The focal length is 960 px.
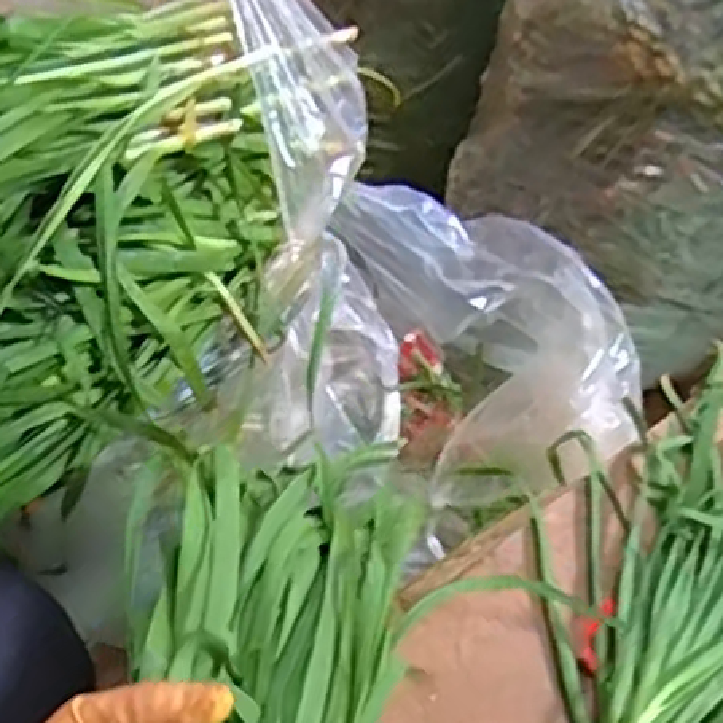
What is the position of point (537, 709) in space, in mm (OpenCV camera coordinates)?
(100, 200, 554)

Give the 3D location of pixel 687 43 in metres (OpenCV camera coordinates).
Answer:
(0.246, -0.241, 0.912)

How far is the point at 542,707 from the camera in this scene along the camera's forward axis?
0.555 metres

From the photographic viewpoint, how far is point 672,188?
99.2 centimetres

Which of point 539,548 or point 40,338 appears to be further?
point 539,548

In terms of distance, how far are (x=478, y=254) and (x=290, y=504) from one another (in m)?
0.636

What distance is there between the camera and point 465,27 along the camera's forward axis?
1226 millimetres

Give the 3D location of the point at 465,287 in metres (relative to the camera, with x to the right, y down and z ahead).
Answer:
(0.093, -0.064, 1.012)

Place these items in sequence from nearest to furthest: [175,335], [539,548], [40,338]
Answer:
[40,338], [175,335], [539,548]

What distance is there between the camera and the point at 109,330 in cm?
53.3

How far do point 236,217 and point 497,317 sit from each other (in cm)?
46.6

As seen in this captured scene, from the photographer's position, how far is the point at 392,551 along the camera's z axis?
0.434m

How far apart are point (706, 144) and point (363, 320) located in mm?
318

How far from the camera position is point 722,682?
22.37 inches

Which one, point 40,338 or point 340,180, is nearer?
point 40,338

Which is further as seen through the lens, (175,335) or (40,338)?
(175,335)

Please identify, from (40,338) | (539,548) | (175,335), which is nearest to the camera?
(40,338)

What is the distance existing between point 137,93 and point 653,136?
1.792ft

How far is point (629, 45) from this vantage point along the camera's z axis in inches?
36.11

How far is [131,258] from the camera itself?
21.35 inches

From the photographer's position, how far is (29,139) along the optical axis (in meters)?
0.510

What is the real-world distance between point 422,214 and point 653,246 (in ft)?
0.713

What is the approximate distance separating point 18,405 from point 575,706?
356 millimetres
